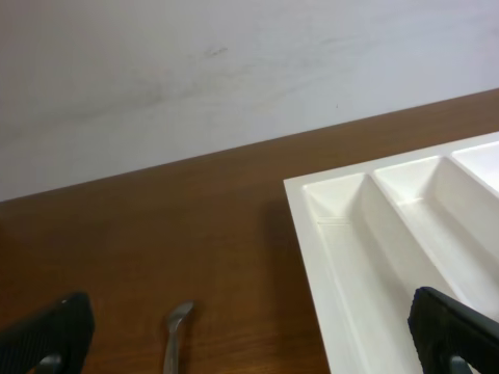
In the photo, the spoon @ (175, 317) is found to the left of the gripper.
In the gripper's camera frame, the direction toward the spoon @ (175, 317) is down.
